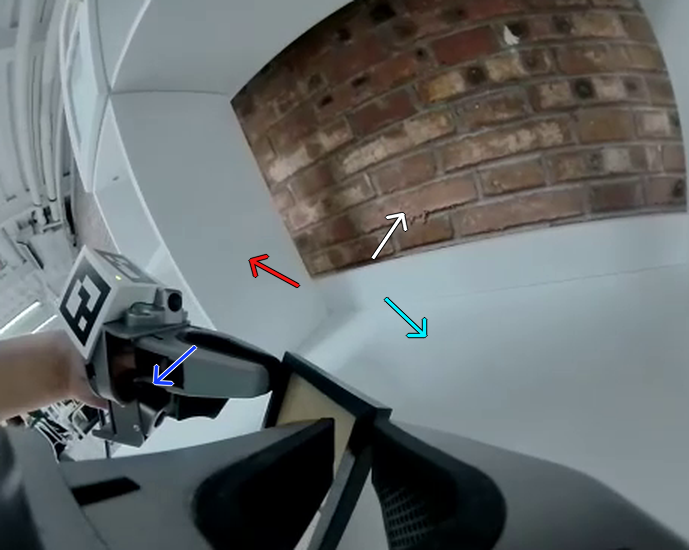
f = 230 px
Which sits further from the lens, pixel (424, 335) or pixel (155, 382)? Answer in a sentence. It would be pixel (424, 335).
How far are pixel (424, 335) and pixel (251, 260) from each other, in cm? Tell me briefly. Roughly 29.8 cm.
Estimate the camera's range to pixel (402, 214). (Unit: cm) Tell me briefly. Roughly 43.8 cm from the viewpoint.
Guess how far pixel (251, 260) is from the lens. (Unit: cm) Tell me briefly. Depth: 37.0 cm.
